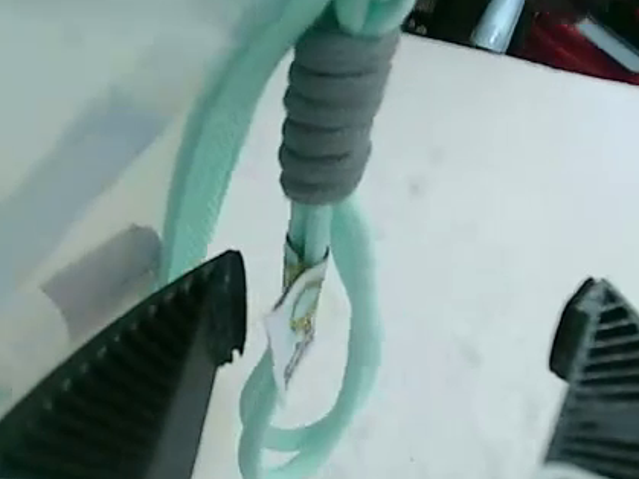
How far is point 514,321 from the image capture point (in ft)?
1.025

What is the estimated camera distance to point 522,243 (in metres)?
0.347

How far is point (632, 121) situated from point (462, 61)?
0.109 metres

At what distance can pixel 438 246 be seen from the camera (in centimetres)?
33.6

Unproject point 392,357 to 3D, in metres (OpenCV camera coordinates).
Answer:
(0.029, 0.047, 0.287)

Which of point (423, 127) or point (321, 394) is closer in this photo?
point (321, 394)

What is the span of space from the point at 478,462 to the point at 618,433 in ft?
0.603

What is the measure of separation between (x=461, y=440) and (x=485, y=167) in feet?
0.548

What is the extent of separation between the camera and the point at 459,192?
36.6 cm

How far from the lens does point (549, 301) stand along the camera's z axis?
12.77 inches

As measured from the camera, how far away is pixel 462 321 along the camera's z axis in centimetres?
30.6

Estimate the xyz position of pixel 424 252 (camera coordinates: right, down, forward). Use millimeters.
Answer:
(49, 6, 331)

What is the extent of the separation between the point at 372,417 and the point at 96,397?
183 millimetres

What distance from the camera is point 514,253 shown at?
34.1 cm

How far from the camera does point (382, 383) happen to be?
0.910 ft

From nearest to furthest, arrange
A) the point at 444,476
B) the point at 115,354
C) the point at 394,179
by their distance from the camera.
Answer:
the point at 115,354 → the point at 444,476 → the point at 394,179

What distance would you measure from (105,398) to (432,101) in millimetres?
353

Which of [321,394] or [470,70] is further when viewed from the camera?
[470,70]

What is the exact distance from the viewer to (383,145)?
0.382m

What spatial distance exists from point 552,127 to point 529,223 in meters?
0.092

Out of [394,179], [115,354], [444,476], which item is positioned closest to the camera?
[115,354]

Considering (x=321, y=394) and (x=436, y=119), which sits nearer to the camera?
(x=321, y=394)

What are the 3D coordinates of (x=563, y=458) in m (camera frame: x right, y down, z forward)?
(0.029, 0.026, 0.087)
